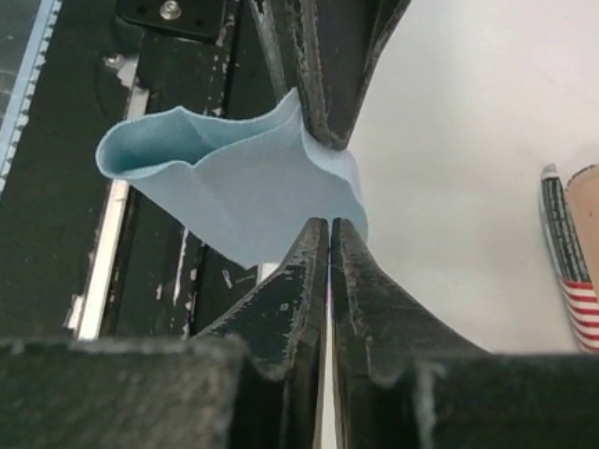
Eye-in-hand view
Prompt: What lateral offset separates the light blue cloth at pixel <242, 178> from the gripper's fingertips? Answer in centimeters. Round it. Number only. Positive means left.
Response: +2

